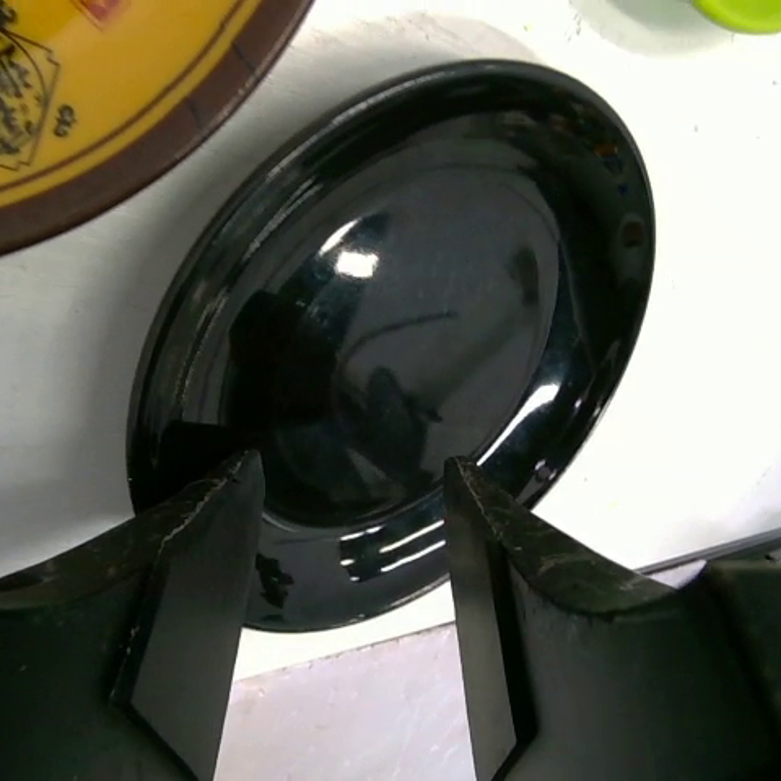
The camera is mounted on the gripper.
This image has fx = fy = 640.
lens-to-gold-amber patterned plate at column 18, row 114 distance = 9 centimeters
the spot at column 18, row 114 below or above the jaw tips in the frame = above
